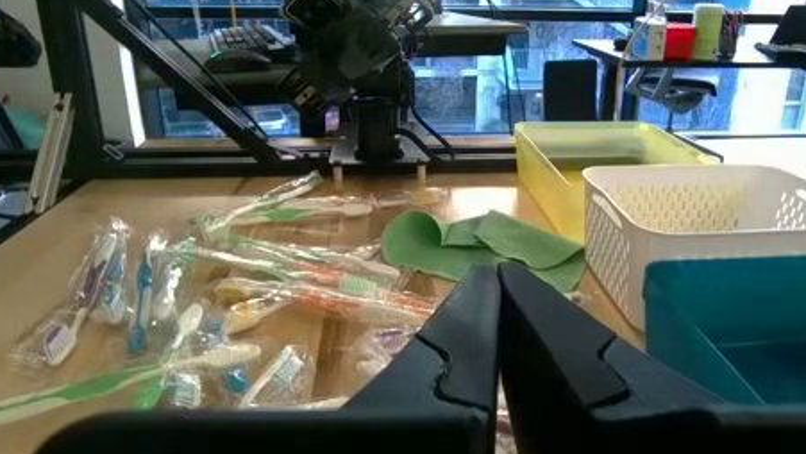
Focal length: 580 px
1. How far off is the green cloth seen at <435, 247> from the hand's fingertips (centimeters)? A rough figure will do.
44
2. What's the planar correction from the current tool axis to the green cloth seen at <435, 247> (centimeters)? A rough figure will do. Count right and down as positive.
[-2, 19]
